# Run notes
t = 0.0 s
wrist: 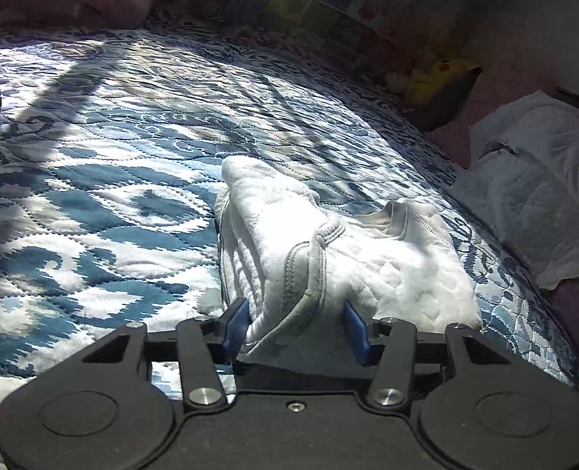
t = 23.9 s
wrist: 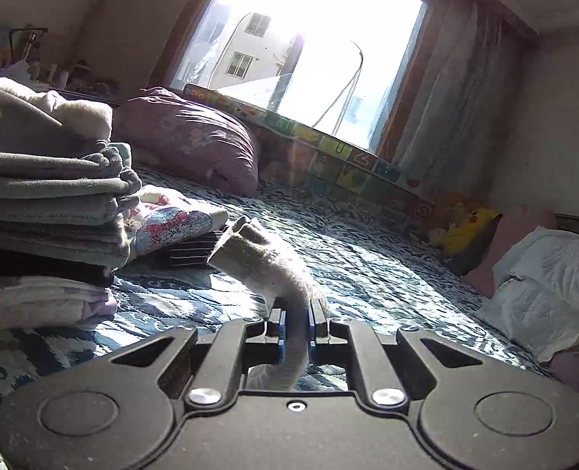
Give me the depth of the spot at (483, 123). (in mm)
1675 mm
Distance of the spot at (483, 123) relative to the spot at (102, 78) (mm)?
2510 mm
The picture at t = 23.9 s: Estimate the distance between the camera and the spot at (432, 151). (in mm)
1721 mm
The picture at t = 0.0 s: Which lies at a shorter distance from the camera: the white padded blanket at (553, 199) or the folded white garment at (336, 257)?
The folded white garment
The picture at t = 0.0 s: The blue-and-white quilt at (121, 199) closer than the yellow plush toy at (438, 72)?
Yes
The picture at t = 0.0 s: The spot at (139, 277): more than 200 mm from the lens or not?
No
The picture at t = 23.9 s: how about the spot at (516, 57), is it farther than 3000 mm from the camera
No
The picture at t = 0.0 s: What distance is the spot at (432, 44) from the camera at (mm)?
1285 mm
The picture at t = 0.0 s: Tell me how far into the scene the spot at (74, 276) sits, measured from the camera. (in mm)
149 mm
